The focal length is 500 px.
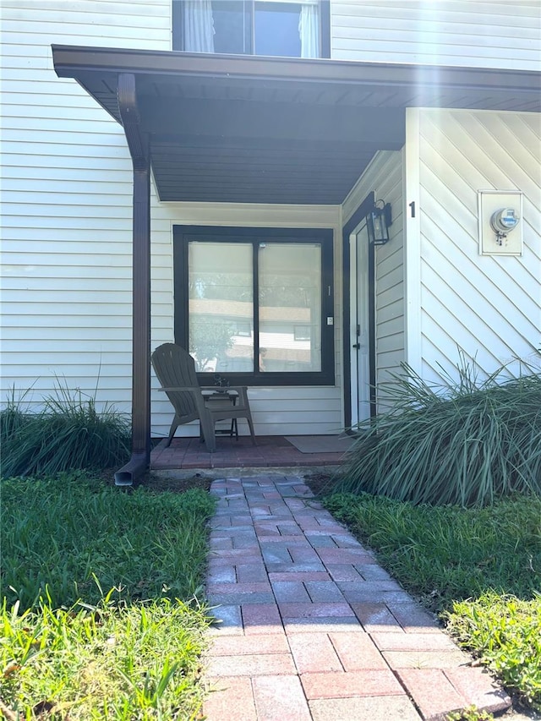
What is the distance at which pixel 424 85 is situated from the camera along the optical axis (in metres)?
3.11

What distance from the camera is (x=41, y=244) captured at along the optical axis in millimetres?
4965

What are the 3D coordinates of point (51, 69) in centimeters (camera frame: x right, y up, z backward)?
(-215, 285, -491)

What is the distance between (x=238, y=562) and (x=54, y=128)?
469 centimetres

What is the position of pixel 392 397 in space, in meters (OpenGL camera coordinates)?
(0.90, -0.27, -3.69)

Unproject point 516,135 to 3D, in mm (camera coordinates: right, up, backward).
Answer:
(1851, 1694, -3779)

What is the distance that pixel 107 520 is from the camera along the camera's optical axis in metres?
2.43

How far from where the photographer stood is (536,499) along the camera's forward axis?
8.09 feet

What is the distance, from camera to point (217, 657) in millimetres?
1401

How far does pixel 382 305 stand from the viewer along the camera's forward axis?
13.5 feet

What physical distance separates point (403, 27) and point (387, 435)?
14.4 feet

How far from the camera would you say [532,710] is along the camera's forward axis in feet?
3.97

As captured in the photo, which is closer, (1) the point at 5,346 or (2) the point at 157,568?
(2) the point at 157,568

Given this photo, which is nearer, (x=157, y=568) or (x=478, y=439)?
(x=157, y=568)

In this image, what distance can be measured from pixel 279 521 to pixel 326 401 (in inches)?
114

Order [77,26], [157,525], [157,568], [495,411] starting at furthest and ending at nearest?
[77,26]
[495,411]
[157,525]
[157,568]

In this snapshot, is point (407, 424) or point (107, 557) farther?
point (407, 424)

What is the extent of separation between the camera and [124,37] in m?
4.86

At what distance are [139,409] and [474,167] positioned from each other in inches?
117

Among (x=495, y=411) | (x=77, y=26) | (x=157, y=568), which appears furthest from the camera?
(x=77, y=26)

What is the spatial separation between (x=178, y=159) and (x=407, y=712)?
4.10 metres

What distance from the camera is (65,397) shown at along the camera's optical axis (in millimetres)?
4957

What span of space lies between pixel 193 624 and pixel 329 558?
75 cm
